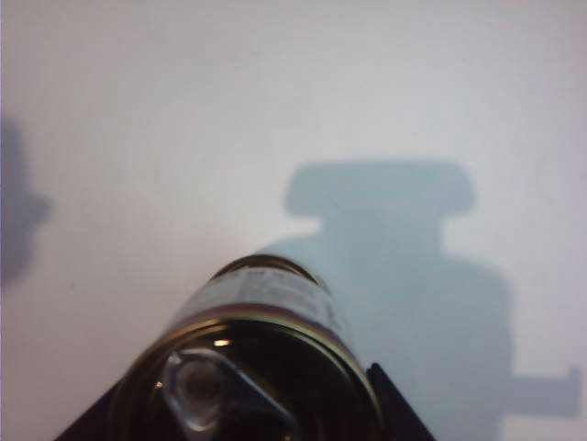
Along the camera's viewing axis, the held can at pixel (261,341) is 7 cm out.
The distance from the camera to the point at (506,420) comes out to 18 cm.
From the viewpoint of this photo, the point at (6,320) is 22 cm away.
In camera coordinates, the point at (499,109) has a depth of 20 cm.
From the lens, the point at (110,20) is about 23 cm away.
